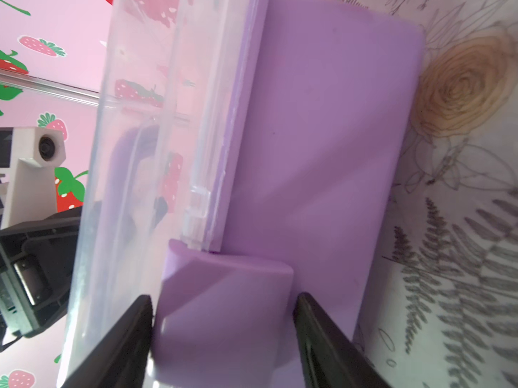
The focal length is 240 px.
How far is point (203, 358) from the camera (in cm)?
8.1
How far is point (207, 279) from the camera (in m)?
0.079
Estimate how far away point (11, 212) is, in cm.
18.5
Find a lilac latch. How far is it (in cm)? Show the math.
Position in the image: (227, 278)
Edge pixels: (156, 311), (280, 334)
Apparent size = sqrt((280 - 156)**2 + (334 - 311)**2) = 126 px
True size ~ 4.3 cm
Depth = focal length * true size / apparent size = 240 * 4.3 / 126 = 8.2 cm
